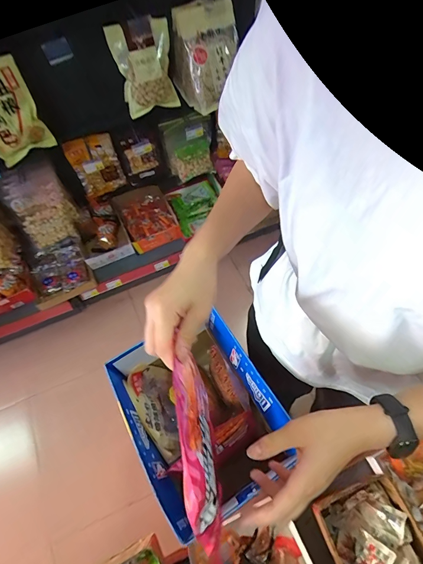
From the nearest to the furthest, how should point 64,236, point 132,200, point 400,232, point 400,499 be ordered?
1. point 400,232
2. point 400,499
3. point 64,236
4. point 132,200

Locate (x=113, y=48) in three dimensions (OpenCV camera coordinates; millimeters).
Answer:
(-255, -605, 857)

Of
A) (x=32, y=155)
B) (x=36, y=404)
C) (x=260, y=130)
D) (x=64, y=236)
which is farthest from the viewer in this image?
(x=36, y=404)

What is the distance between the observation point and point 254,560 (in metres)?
0.865

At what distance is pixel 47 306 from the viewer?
1.267m

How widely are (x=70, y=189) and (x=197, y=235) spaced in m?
1.035

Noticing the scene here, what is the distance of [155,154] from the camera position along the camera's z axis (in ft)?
3.910

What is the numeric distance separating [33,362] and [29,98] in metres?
1.019

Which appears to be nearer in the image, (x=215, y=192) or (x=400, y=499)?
(x=400, y=499)

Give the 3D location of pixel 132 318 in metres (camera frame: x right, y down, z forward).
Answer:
(-0.339, 0.156, 1.419)

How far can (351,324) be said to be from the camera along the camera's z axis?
0.350 meters

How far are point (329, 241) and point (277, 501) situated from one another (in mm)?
244

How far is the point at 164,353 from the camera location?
323mm

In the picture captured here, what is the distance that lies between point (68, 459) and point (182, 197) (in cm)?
112.3

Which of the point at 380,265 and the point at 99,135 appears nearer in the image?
the point at 380,265

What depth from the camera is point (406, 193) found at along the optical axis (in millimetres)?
242

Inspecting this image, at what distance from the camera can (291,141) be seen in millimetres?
282

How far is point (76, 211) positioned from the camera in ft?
4.068

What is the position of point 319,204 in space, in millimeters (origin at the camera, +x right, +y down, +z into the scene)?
(94, -68, 289)

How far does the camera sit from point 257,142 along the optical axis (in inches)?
12.74

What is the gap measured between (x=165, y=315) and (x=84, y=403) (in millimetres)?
1170

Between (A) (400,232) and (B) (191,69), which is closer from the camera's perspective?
(A) (400,232)

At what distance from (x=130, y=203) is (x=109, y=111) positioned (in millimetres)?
455
